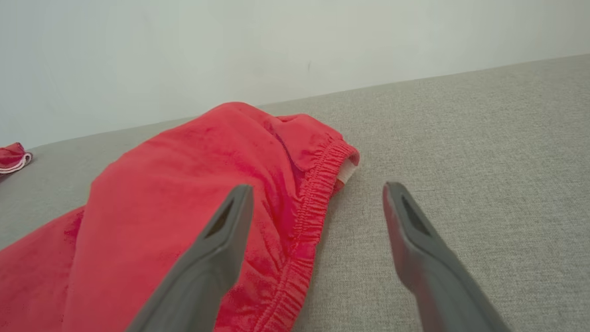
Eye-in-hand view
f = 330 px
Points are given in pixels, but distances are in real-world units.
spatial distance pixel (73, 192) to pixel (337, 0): 0.466 metres
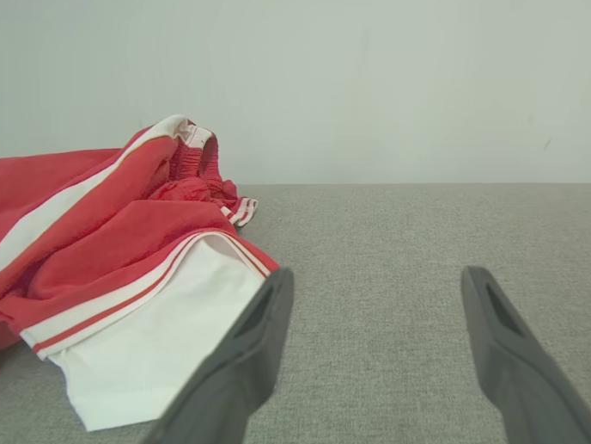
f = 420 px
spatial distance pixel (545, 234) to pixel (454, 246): 0.080 metres
